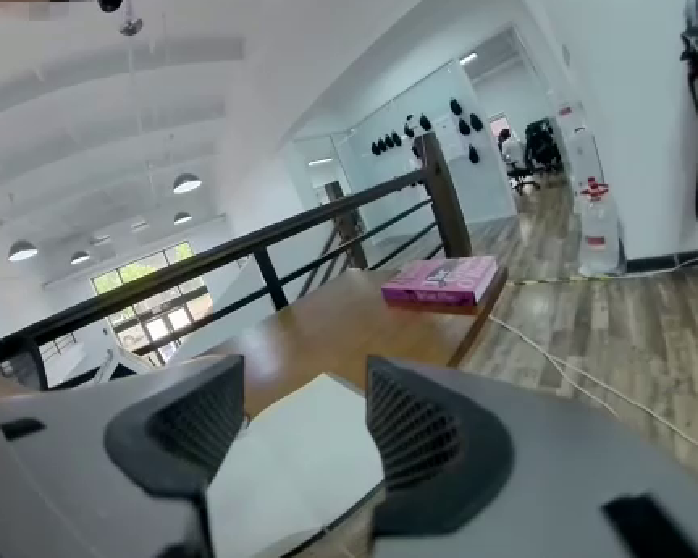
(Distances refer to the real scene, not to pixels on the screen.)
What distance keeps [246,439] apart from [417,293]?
1.415ft

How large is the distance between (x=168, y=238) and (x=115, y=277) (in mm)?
1644

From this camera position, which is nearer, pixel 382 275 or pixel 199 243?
pixel 382 275

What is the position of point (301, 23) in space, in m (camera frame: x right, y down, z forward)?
(-0.378, -2.616, 1.658)

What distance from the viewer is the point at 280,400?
384 millimetres

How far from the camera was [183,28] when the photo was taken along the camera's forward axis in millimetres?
1458

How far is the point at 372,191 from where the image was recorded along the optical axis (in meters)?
1.30

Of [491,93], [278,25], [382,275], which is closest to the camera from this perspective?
[382,275]

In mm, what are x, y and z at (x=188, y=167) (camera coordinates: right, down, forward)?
(-3680, -2515, 4442)

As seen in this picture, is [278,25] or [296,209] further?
[296,209]

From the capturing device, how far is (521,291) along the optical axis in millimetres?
1618

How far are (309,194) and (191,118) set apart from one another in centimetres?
267.3

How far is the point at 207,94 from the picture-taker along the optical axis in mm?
2843

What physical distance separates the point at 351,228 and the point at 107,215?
221.99 inches

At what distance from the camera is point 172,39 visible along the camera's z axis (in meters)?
1.52

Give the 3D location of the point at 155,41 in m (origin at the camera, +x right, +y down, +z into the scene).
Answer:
(-2.129, -2.685, 1.407)

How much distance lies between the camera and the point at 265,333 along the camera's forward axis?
67.5 cm

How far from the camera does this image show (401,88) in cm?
310.2

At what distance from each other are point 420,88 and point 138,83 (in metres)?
4.09

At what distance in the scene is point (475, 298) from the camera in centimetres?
45.3

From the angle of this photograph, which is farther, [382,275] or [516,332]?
[516,332]

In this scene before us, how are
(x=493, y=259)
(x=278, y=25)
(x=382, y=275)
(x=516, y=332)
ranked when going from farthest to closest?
(x=278, y=25) > (x=516, y=332) > (x=382, y=275) > (x=493, y=259)

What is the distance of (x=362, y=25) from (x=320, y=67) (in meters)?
0.64
